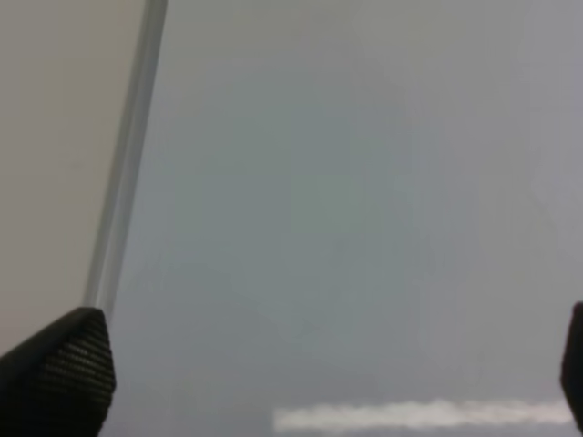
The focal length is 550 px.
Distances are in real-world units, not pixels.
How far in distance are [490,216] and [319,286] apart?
0.316 ft

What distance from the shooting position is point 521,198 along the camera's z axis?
0.29 metres

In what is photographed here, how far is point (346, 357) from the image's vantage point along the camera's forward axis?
0.27m

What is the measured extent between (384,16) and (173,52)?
134 millimetres

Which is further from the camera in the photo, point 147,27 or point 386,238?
point 147,27

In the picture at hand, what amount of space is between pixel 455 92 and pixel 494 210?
0.07 m

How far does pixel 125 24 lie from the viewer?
363 millimetres

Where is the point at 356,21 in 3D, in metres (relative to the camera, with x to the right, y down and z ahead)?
(0.041, -0.120, 0.346)

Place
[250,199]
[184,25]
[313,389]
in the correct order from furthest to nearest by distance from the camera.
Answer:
[184,25], [250,199], [313,389]

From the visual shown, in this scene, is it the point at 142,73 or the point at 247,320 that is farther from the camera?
the point at 142,73

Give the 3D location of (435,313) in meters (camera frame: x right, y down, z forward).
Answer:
(0.071, 0.048, 0.273)

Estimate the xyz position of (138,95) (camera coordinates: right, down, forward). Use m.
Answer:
(-0.095, -0.075, 0.349)

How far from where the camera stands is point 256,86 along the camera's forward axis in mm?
336

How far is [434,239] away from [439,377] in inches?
2.69

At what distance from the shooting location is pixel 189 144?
0.33 metres

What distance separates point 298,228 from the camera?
0.30 metres

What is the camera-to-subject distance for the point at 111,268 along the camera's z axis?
29.9 centimetres

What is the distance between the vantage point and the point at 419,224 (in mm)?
291

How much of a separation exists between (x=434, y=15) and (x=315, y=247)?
0.17 metres

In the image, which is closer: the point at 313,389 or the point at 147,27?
the point at 313,389

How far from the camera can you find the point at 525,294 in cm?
27.3

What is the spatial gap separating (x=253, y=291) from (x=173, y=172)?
87mm

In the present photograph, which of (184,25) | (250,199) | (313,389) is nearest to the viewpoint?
(313,389)
